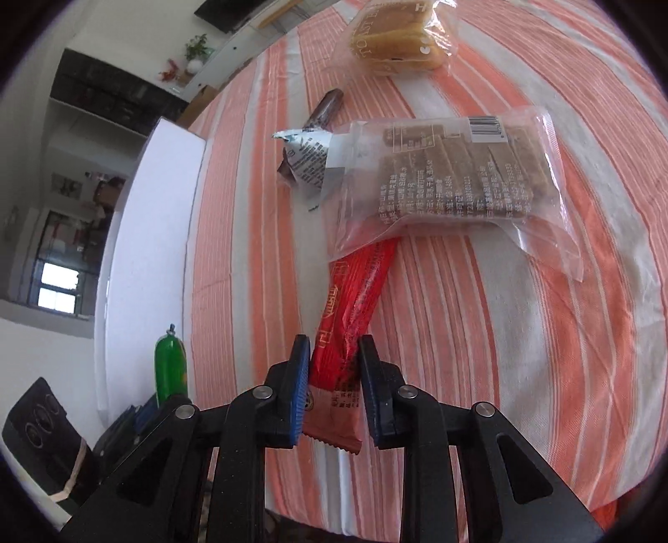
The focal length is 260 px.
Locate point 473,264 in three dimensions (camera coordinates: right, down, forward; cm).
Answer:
(6.7, -0.6, 10.8)

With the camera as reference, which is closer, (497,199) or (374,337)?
(497,199)

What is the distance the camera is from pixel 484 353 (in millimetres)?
96

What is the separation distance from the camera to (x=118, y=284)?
8.28 inches

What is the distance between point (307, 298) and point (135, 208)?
26.3cm

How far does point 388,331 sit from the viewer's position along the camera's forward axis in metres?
0.13

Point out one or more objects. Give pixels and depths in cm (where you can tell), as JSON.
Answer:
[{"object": "orange-striped cloth", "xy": [521, 334], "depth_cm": 8.8}, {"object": "red snack packet", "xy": [350, 309], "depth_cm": 11.5}, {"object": "bagged yellow cake", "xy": [397, 37]}, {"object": "dark bar", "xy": [326, 109], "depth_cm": 17.3}, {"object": "small silver pouch", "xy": [309, 158], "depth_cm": 14.9}, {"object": "green stick", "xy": [168, 368], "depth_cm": 10.9}]

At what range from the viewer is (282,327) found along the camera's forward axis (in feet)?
0.56

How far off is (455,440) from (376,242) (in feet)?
0.31

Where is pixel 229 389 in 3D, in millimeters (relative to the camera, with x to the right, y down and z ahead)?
(-86, 97, 193)

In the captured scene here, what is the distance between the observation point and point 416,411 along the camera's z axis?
0.07m

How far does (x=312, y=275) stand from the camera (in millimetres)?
163

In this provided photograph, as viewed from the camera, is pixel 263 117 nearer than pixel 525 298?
No

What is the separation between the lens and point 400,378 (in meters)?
0.09

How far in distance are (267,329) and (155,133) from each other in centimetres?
35.4

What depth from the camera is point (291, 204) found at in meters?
0.19

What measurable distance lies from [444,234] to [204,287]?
9.07 inches

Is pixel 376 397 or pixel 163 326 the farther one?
pixel 163 326
